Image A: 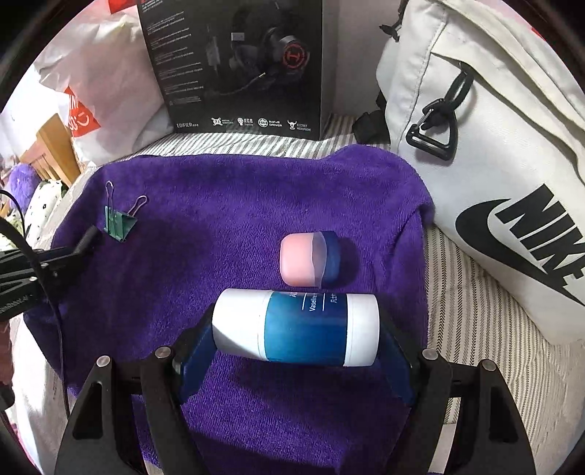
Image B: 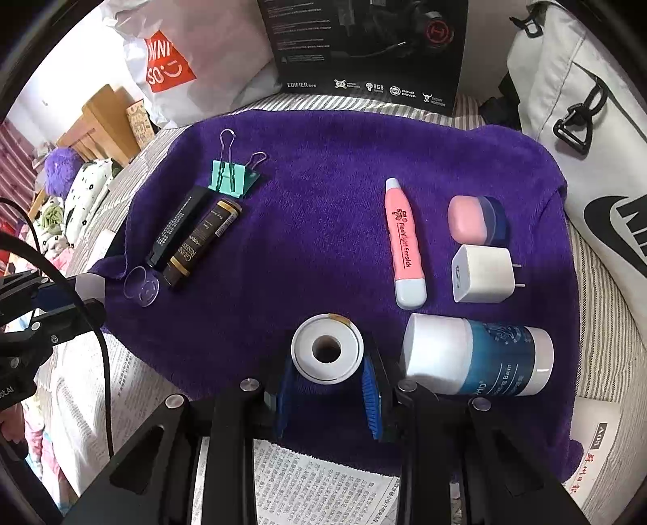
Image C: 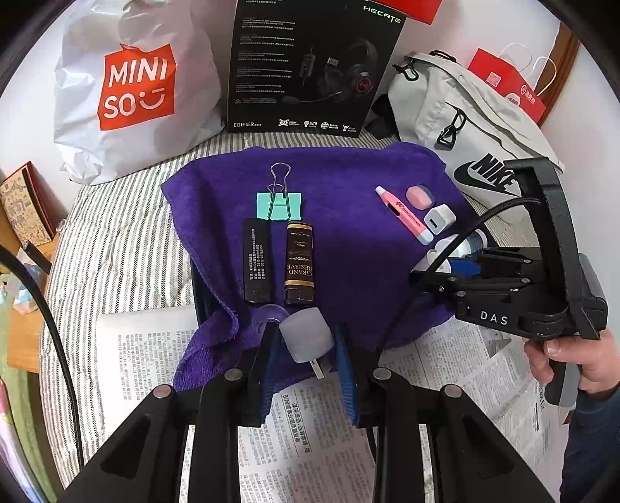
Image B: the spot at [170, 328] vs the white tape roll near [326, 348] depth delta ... 4 cm
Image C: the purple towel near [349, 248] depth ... 22 cm
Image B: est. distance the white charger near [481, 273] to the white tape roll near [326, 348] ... 8 cm
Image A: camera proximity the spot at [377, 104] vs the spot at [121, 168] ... the spot at [121, 168]
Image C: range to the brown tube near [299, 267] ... 19 cm
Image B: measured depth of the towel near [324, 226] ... 16 cm
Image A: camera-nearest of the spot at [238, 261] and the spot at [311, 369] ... the spot at [311, 369]
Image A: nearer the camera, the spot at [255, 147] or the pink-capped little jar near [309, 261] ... the pink-capped little jar near [309, 261]
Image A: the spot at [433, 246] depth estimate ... 16 cm
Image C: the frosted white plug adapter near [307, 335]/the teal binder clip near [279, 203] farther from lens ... the teal binder clip
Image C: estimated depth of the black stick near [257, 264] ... 18 cm
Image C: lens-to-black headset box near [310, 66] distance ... 22 cm
